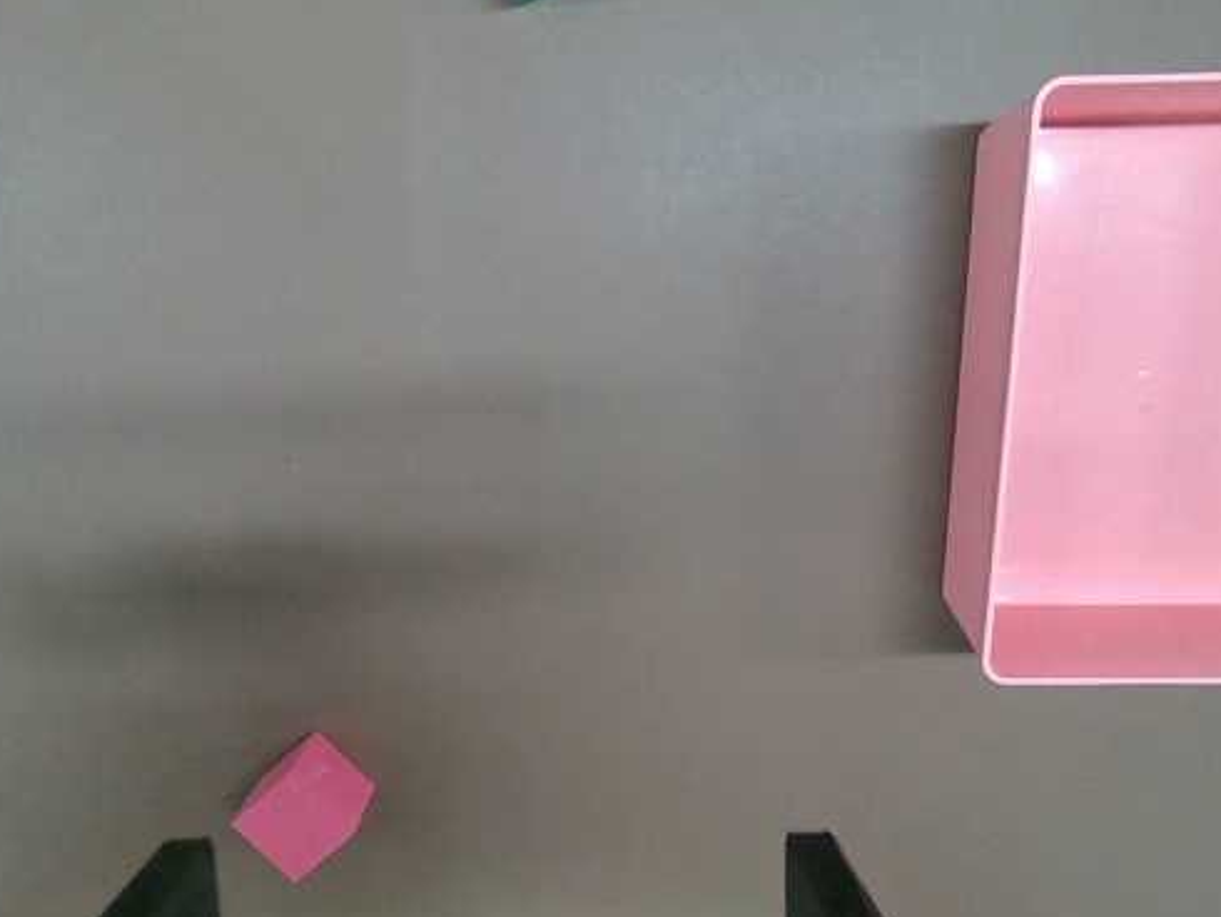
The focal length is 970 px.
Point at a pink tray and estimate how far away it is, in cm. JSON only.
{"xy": [1154, 499], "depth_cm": 61.7}
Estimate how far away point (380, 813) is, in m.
0.700
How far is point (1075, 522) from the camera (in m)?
0.624
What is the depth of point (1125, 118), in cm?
54.5
